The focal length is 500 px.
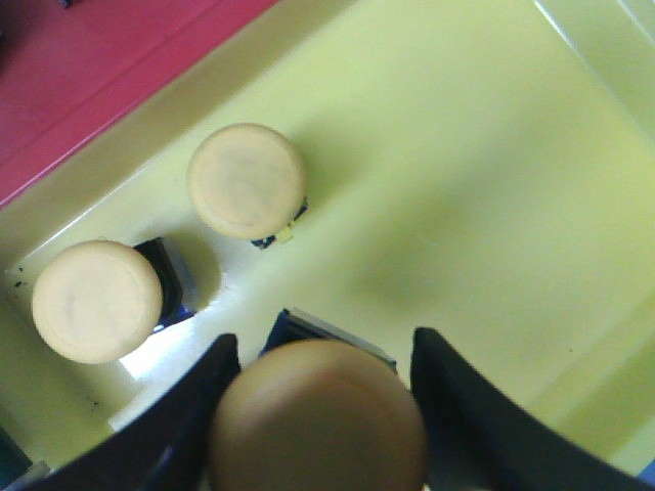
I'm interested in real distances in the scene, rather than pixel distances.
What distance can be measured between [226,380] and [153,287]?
0.234ft

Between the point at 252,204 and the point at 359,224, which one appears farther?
the point at 359,224

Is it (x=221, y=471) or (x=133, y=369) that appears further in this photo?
(x=133, y=369)

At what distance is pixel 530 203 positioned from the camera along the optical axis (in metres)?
0.24

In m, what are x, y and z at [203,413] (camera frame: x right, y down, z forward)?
(-0.020, 0.029, 0.083)

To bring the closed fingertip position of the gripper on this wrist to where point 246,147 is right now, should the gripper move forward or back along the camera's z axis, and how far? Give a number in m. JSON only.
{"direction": "forward", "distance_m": 0.047}

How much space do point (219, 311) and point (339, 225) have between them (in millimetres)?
68

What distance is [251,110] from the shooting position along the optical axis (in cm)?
23.8

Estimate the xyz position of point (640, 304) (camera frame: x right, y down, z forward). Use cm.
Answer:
(15.1, 3.4, 24.4)

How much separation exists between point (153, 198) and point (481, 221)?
15.4cm

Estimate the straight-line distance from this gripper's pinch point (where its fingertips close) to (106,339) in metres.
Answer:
0.08

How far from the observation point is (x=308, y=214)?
238 mm

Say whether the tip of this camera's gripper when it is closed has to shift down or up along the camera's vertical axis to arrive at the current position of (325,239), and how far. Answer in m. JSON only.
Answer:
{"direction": "up", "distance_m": 0.029}

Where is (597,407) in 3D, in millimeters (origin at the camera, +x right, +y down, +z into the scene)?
(124, 79, 231)

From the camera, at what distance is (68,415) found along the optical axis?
21.6 cm

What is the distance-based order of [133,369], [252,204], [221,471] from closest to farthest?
[221,471]
[252,204]
[133,369]

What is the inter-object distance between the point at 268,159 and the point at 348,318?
0.329ft

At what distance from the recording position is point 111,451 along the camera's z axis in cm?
6.9

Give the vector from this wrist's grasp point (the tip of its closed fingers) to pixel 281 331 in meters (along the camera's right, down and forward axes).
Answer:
(-0.013, -0.008, 0.007)

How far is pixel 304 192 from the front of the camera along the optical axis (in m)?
0.17

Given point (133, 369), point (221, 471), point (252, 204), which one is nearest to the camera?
point (221, 471)

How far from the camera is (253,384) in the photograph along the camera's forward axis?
8.8cm

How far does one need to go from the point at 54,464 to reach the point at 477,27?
0.868 feet

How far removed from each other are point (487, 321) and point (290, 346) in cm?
16.9

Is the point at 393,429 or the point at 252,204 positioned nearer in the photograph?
the point at 393,429

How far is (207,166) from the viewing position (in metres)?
0.16

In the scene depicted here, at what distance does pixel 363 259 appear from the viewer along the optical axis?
23.8 cm
